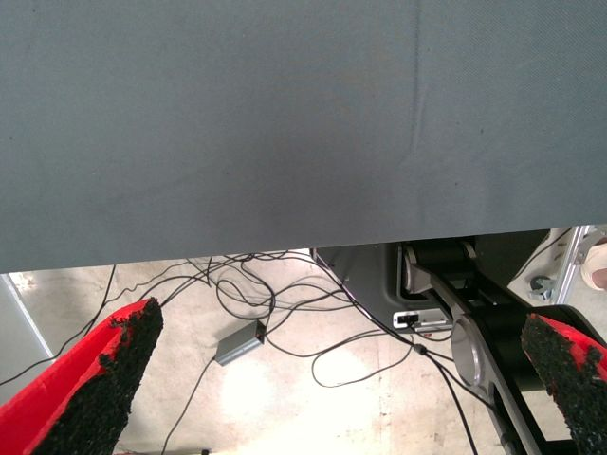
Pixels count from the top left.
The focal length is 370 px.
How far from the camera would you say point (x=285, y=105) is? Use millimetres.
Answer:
The camera is 229 mm from point (x=285, y=105).
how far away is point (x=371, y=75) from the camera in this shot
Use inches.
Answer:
Around 9 in.
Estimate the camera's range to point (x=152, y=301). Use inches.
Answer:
That's 4 in.
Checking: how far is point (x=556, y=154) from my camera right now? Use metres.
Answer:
0.25 m.
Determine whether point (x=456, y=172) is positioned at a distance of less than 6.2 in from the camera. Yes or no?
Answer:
no
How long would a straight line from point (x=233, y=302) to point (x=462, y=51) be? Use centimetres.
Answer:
Close to 131 cm.
